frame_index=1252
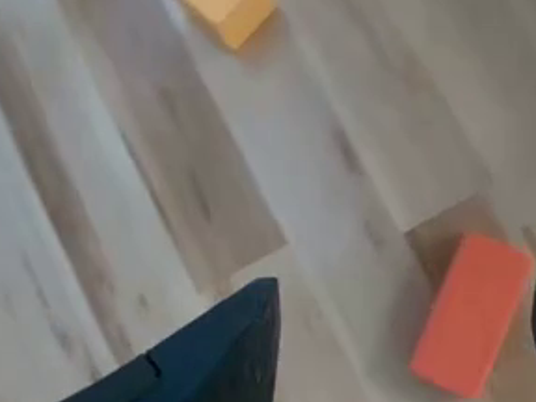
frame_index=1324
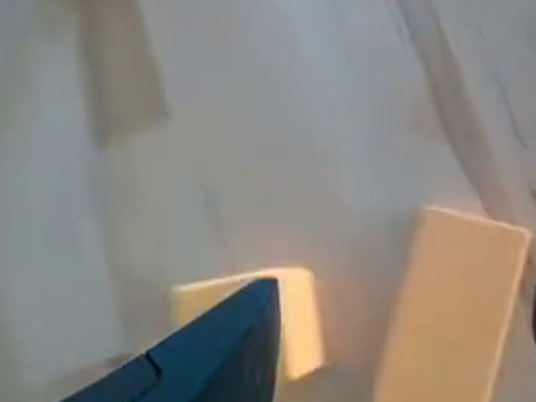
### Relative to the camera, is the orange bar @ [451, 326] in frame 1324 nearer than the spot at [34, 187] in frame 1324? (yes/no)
Yes.

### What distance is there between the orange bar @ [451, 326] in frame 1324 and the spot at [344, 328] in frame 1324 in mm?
About 43 mm.

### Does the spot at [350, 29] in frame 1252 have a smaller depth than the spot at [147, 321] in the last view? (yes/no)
No.

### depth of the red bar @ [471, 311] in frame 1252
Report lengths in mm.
About 227 mm.

